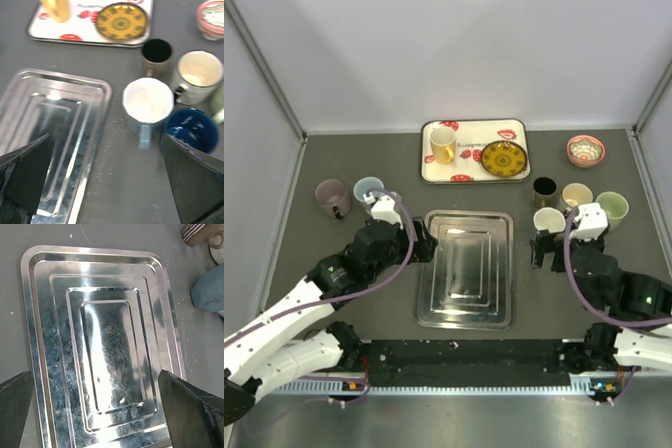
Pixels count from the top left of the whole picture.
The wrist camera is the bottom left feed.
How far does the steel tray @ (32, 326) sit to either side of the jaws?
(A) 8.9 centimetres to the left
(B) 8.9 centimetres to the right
A
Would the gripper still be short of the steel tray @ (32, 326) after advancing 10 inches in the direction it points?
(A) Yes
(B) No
B
